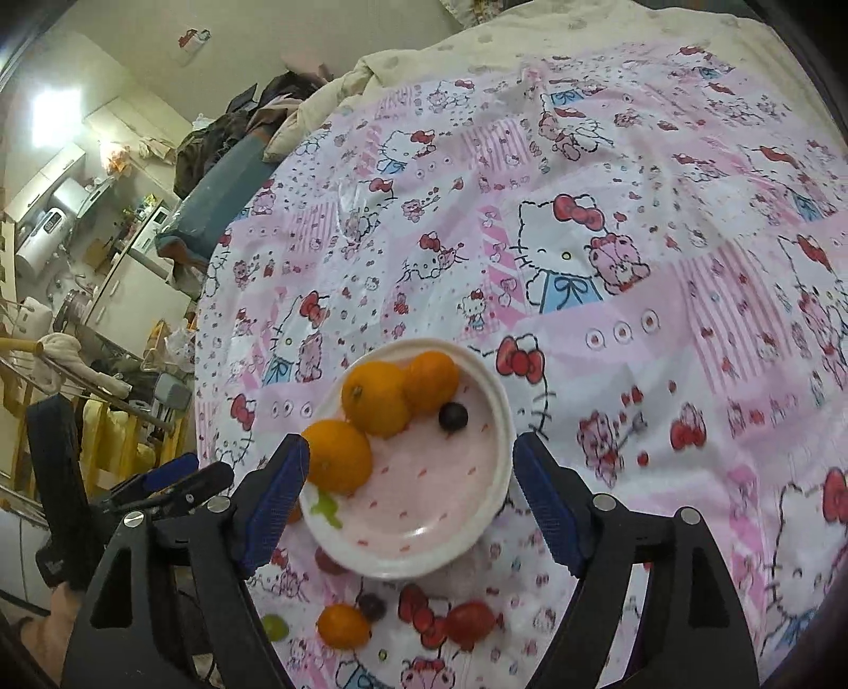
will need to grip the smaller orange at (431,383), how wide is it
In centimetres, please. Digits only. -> 4.1
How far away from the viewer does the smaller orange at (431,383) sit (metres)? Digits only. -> 0.241
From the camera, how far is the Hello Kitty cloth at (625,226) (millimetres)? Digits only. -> 224
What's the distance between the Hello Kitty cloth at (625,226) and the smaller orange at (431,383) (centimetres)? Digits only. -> 21.8
